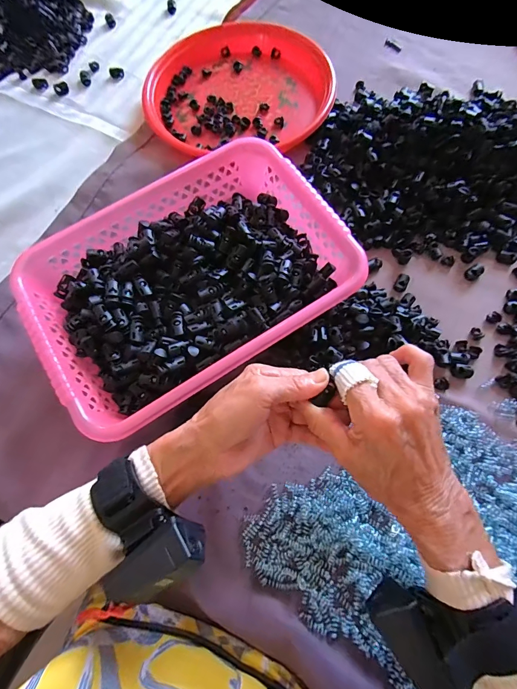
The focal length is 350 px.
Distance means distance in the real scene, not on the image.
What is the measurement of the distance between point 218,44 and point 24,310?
0.493 metres

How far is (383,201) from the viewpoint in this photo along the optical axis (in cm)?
41.7

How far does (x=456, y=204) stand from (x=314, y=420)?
1.074 feet

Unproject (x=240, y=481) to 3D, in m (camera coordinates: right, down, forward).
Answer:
(-0.018, 0.137, 0.348)

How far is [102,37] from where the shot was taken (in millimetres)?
553

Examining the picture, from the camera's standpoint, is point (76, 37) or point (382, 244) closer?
point (382, 244)

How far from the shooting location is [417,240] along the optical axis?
16.48 inches

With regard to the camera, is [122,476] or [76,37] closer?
[122,476]

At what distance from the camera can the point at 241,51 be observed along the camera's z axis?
52.2cm

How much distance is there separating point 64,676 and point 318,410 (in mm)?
244

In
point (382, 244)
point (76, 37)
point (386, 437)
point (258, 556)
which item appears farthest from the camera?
point (76, 37)

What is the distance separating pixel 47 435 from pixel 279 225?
1.096 feet

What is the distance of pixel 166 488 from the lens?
0.839 ft

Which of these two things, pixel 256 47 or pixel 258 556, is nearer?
pixel 258 556

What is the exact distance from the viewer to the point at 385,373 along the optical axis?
25.3 cm

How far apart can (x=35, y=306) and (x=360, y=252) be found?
32.1cm

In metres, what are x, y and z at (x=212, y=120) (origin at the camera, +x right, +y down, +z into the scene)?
(-0.063, -0.307, 0.476)

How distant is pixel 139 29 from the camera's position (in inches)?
22.04

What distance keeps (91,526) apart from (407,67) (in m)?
0.692

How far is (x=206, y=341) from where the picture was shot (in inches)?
13.35

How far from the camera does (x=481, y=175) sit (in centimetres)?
40.4

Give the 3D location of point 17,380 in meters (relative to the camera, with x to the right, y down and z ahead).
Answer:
(-0.263, 0.039, 0.379)

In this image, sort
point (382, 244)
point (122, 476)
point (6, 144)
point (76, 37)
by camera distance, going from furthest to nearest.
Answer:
1. point (76, 37)
2. point (6, 144)
3. point (382, 244)
4. point (122, 476)
